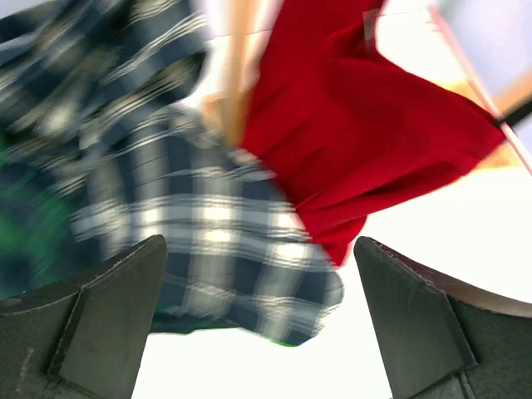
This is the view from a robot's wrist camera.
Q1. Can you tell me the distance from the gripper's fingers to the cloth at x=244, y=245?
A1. It's 18.7 cm.

